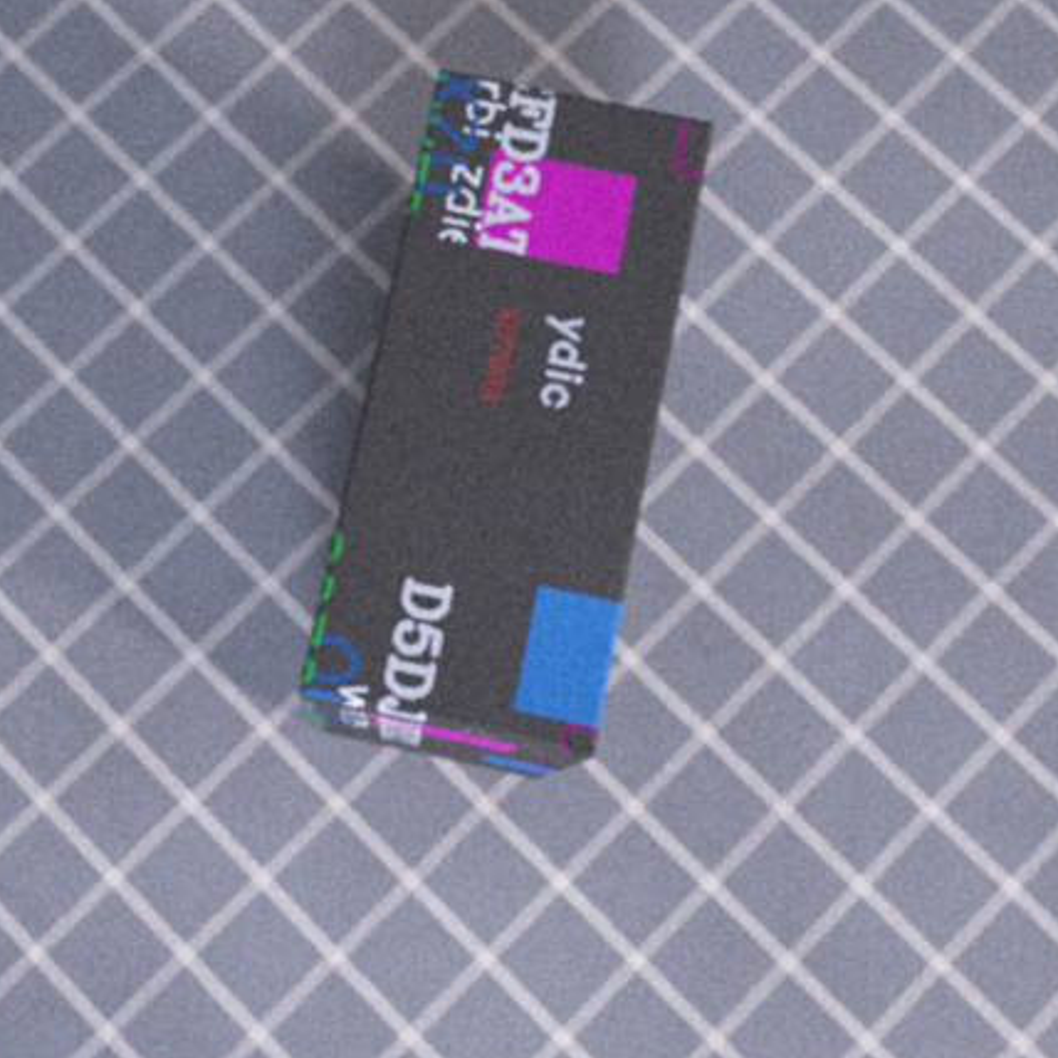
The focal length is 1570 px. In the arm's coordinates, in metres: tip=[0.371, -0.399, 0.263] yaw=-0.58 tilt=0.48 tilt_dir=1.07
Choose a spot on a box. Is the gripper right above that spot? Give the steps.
Box: at (507, 428)
Spot straight below the gripper: (426, 891)
Offset right in the picture ≈ 0.009 m
Offset up in the picture ≈ 0.061 m
Picture right, in the arm's axes = (cos(yaw), sin(yaw)) = (cos(-0.58), sin(-0.58)) = (0.836, -0.548)
Picture up, in the arm's axes = (-sin(yaw), cos(yaw)) = (0.548, 0.836)
Move = offset right × picture right + offset up × picture up = 0.009 × (0.836, -0.548) + 0.061 × (0.548, 0.836) = (0.041, 0.046) m
New position = tip + move = (0.371, -0.399) + (0.041, 0.046) = (0.412, -0.353) m
Length of the move = √(0.041² + 0.046²) = 0.062 m
Lined up (within 0.02 m)? 0.062 ≥ 0.02, so no
